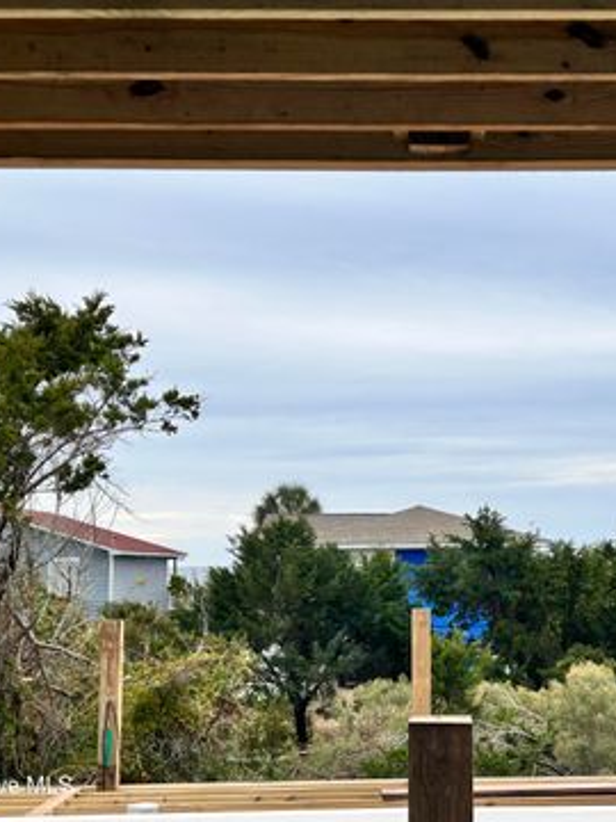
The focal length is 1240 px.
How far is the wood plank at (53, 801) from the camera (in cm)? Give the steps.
Edge pixels: (36, 815), (79, 787)
Real span ≈ 22.1 cm
Span in the image = √((79 − 36)² + (815 − 787)²) = 51 px
Depth = focal length × real span / span in the image = 1240 × 22.1 / 51 = 537.3 cm
